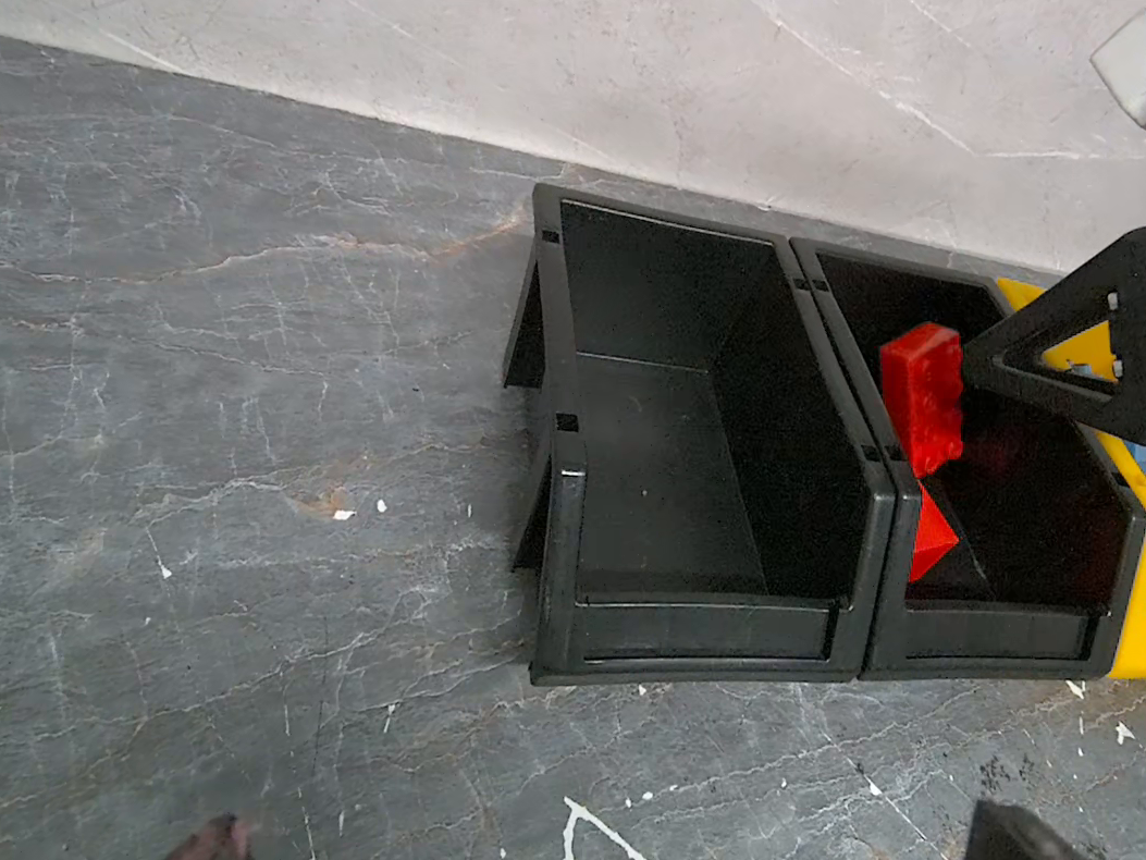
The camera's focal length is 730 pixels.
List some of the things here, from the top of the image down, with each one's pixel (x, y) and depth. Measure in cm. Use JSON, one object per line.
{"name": "black plastic bin", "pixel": [712, 495], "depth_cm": 33.2}
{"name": "black plastic bin", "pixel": [1038, 580], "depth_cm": 32.8}

